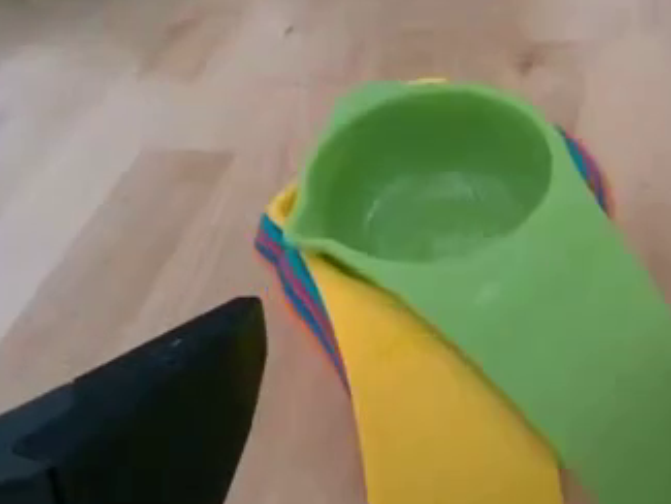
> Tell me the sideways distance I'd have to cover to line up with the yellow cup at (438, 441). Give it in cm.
1.0cm left
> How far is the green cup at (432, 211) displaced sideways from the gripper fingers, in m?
0.012m left
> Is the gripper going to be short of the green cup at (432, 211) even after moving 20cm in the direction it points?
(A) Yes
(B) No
B
